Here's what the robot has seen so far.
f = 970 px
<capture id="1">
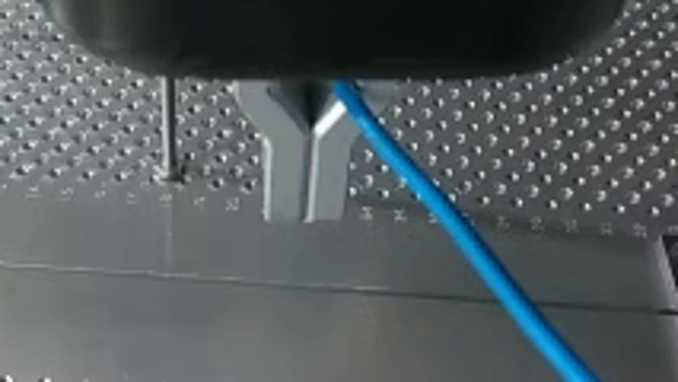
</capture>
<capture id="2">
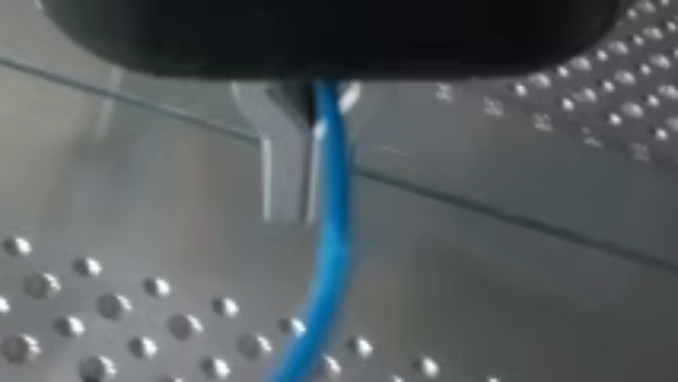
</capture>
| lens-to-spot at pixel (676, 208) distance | 14.8 inches |
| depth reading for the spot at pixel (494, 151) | 14.1 inches |
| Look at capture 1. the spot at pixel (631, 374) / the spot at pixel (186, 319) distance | 9.3 inches |
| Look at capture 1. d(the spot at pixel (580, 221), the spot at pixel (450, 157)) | 3.4 inches |
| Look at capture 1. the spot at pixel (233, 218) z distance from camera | 22.4 inches |
